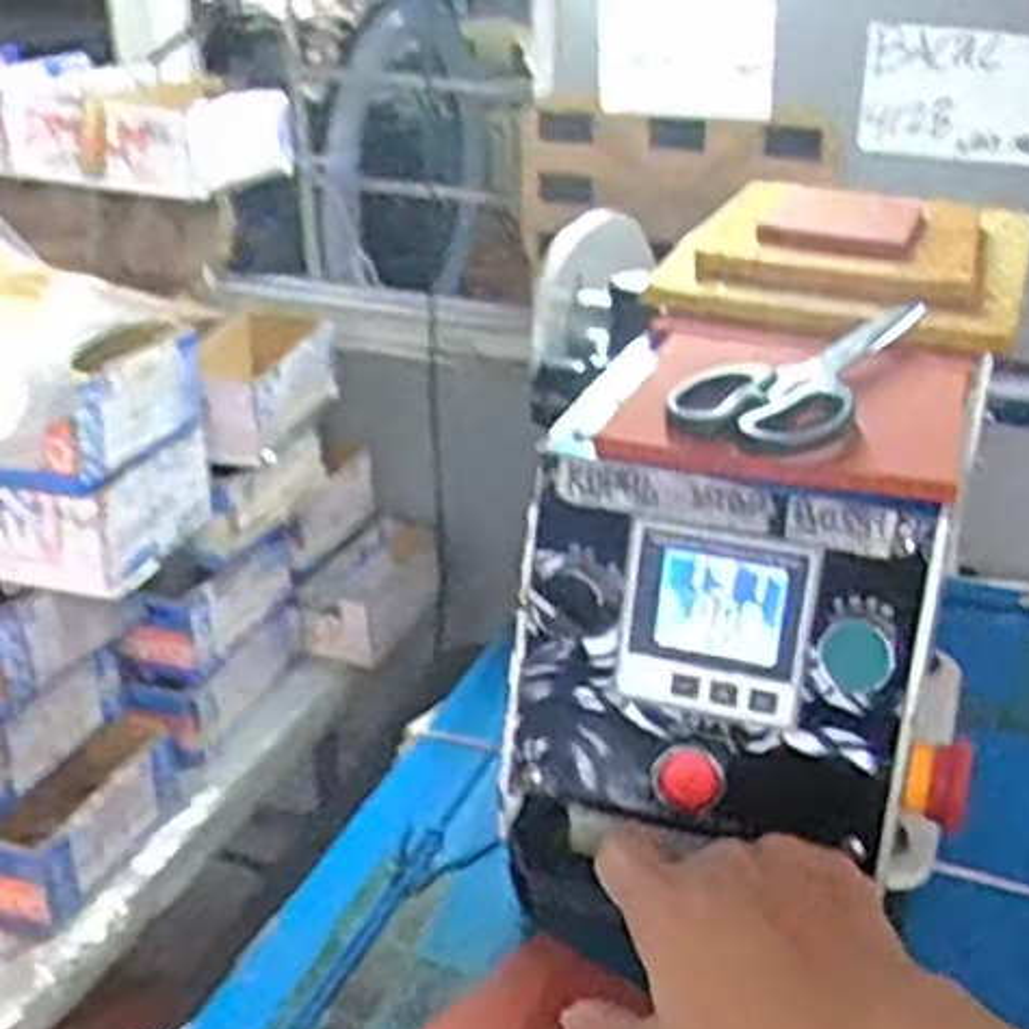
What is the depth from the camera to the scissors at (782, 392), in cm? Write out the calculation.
Edge pixels: (668, 397), (927, 312)
Physical span parallel to the image plane: about 11.3 cm
Span in the image = sqrt((927 - 668)^2 + (397 - 312)^2) = 273 px
Focal length: about 1260 px
Distance from the camera = focal length * physical span / span in the image = 1260 * 11.3 / 273 = 52.2 cm
